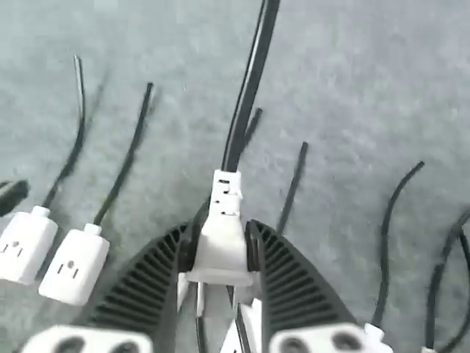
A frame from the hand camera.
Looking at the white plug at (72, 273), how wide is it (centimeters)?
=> Around 3.4 centimeters across.
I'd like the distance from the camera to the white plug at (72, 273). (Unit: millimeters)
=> I'd say 236 millimeters.
